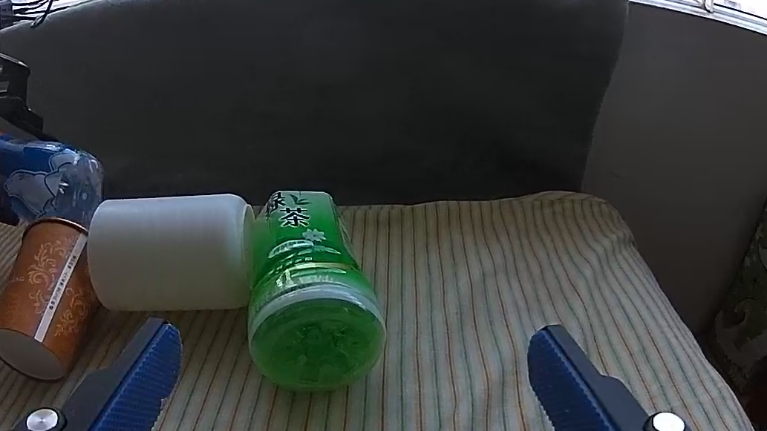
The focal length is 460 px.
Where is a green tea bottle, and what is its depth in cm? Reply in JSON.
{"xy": [316, 326], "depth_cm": 20.0}
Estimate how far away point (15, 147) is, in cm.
26.0
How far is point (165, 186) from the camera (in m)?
0.430
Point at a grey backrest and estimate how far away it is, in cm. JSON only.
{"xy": [399, 85], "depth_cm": 38.2}
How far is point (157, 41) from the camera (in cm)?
37.0
